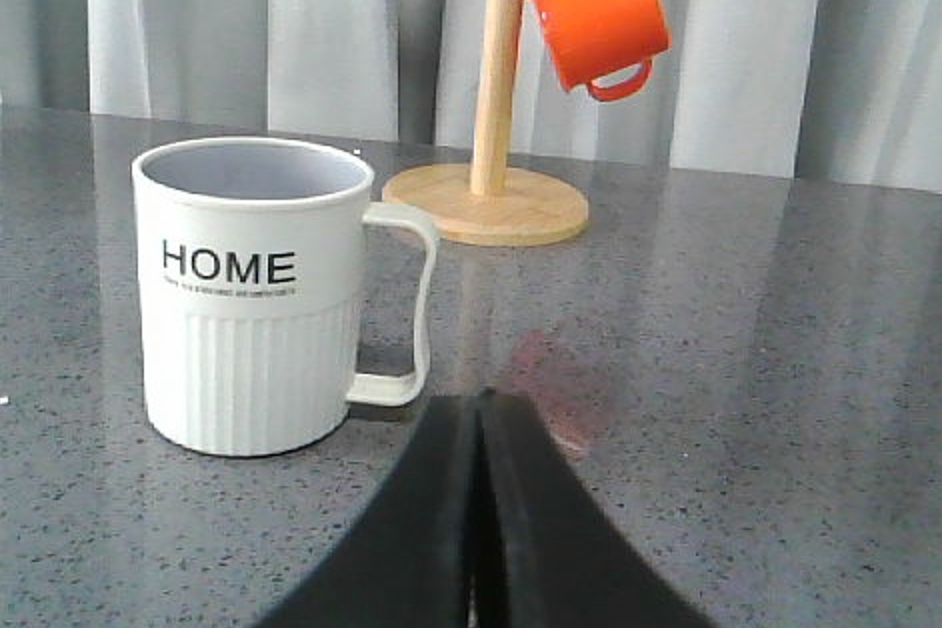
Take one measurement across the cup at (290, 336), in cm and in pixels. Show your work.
Actual span ≈ 11.9 cm
Endpoints: (282, 138), (296, 449)
Apparent span = √((296 − 282)² + (449 − 138)²) = 311 px
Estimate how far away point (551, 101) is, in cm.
75.2
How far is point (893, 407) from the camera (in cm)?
42.4
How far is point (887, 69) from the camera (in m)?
0.73
